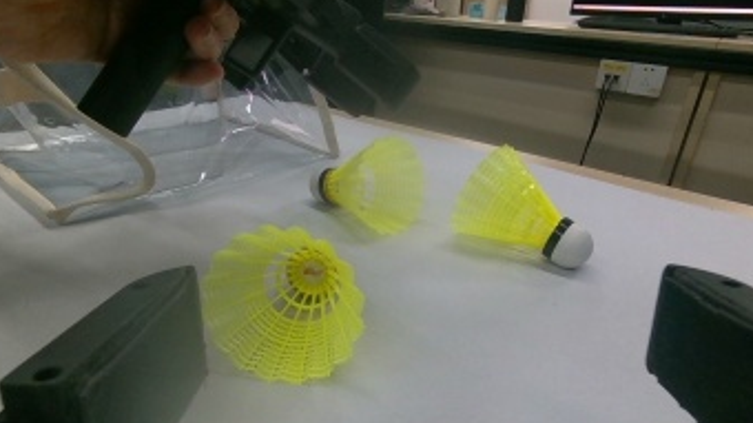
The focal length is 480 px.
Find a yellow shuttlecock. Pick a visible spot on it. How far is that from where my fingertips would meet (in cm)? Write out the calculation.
Where the fingertips would meet: at (420, 279), depth ≈ 11.2 cm
Yellow shuttlecock: at (280, 291), depth ≈ 22.7 cm
Ahead = object depth - fingertip depth = 22.7 - 11.2 = 11.5 cm
Right of the fingertips ≈ -5.7 cm
Down from the fingertips ≈ 1.2 cm
Straight-line distance = √(ahead² + right² + down²) = √(11.5² + (-5.7)² + 1.2²) = 12.9 cm
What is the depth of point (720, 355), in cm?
7.5
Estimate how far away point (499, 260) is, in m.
0.29
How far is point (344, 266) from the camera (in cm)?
19.7
